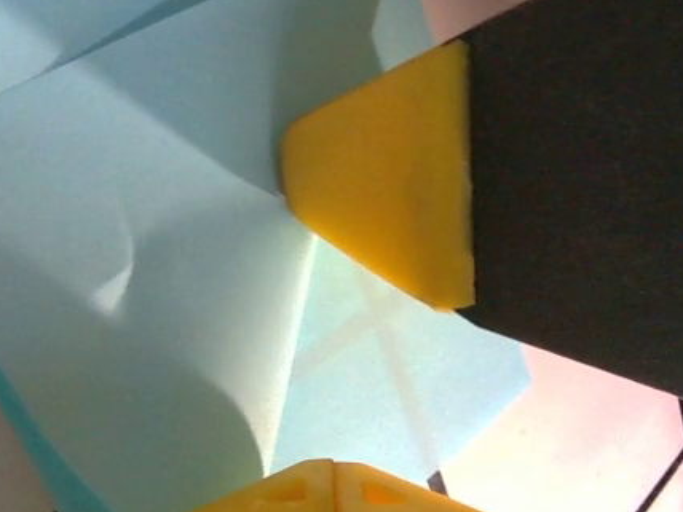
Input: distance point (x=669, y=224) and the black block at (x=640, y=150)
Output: Roughly 9mm.
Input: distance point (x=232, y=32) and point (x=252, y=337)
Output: Roughly 49mm.
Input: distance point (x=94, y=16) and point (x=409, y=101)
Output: Roughly 46mm.
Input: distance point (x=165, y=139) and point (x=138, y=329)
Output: Roughly 29mm.
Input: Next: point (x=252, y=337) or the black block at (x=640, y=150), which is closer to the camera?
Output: Going with the black block at (x=640, y=150).
